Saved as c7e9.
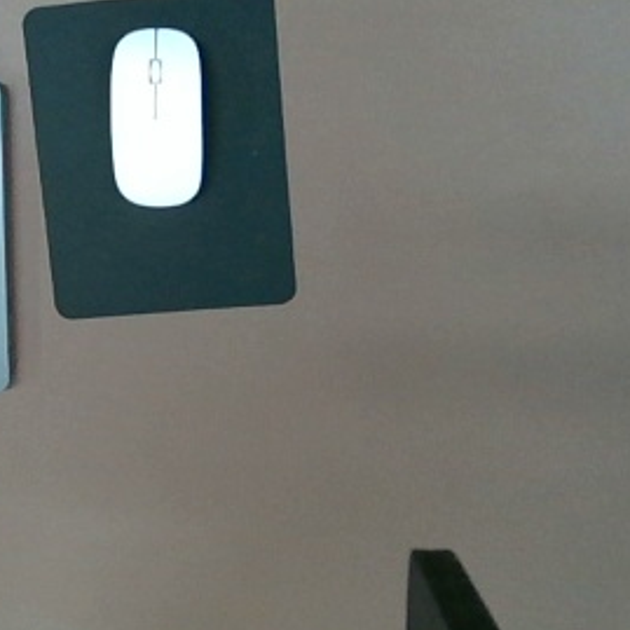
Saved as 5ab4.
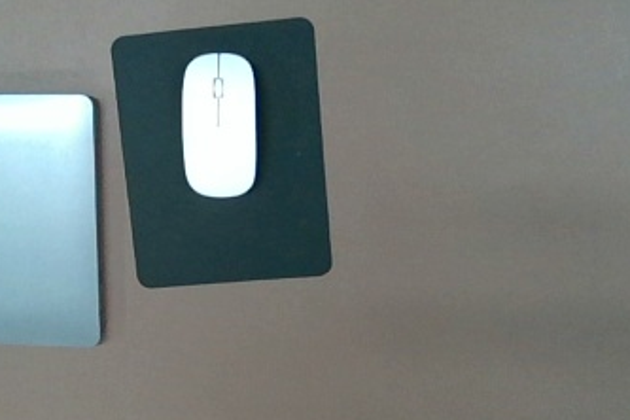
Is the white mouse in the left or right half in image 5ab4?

left

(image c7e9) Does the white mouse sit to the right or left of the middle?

left

